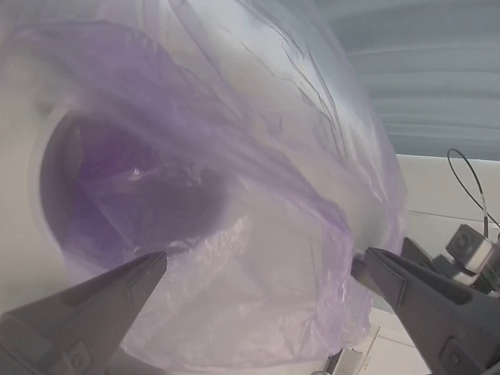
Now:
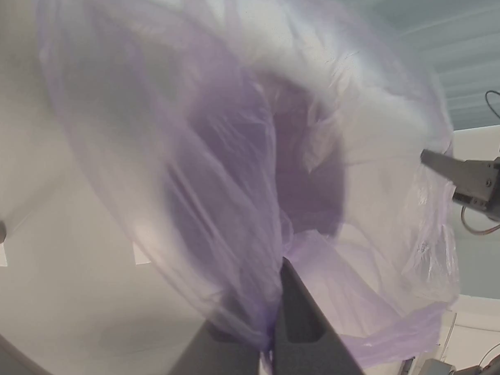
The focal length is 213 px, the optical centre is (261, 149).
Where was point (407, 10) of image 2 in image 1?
[362, 31]
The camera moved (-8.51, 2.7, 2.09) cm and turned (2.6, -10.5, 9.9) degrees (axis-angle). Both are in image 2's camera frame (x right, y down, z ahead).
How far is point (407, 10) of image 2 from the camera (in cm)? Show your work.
Same point in image 1: (362, 31)
Lens distortion: too large to triangulate
Depth by eye ≈ 42.8 cm
